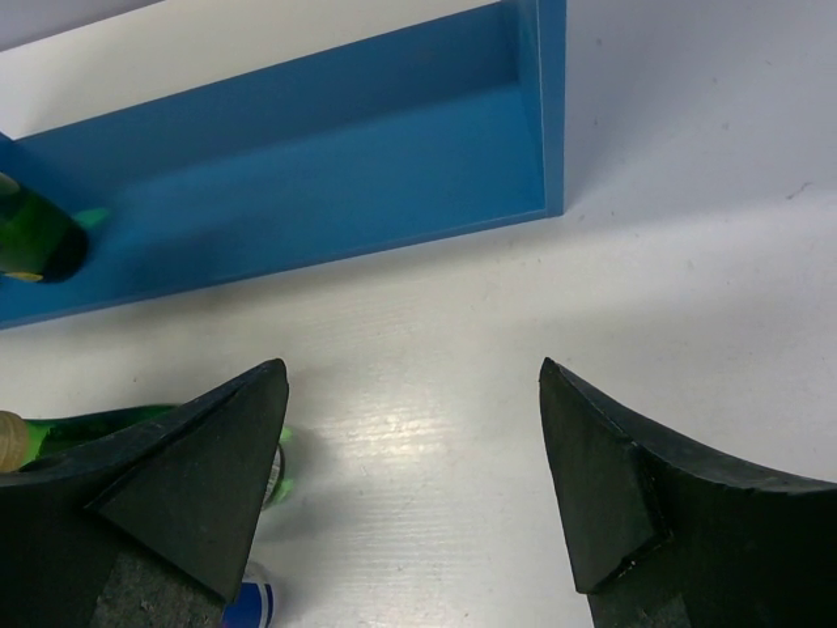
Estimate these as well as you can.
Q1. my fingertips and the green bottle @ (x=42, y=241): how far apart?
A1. About 0.392 m straight-line.

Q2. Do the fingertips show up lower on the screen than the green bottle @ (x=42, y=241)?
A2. Yes.

